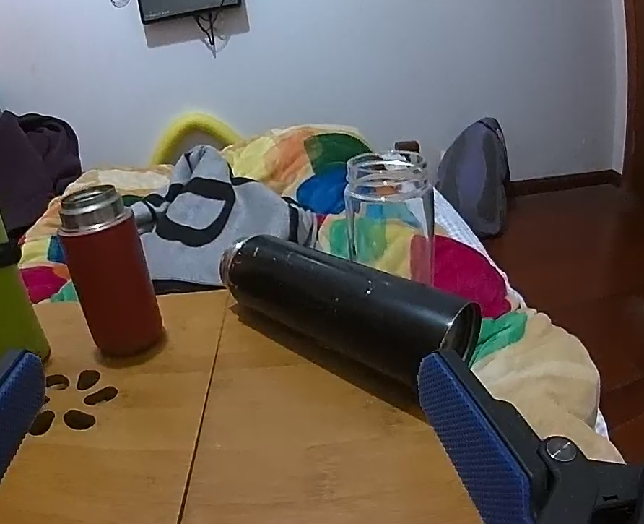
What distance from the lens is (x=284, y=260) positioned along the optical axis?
1.072 ft

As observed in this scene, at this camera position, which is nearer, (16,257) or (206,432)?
(206,432)

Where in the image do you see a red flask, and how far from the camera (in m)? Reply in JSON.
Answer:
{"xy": [112, 277], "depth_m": 0.294}

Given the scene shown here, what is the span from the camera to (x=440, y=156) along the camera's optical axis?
1932 millimetres

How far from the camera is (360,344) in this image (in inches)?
10.73

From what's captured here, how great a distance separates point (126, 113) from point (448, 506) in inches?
73.51

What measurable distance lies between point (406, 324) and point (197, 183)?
1.650 feet

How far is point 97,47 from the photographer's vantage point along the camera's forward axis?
1510mm

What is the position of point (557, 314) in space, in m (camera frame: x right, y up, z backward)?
(0.783, -0.178, -1.315)

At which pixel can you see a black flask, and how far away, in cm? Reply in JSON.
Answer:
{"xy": [346, 306], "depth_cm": 27.9}

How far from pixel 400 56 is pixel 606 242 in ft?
3.920

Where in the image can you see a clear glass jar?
[390,220]

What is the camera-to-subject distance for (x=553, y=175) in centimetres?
205.4

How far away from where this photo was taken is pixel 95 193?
290mm

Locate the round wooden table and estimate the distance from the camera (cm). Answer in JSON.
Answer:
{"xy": [310, 473], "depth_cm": 22.3}

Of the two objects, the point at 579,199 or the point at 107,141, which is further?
the point at 579,199

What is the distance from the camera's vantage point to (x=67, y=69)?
1.527 m

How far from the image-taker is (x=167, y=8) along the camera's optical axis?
1.433 m

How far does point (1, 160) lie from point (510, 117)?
6.588 feet

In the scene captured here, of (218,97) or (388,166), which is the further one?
(218,97)

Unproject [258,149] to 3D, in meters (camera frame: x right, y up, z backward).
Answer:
(-0.153, 0.274, -1.062)
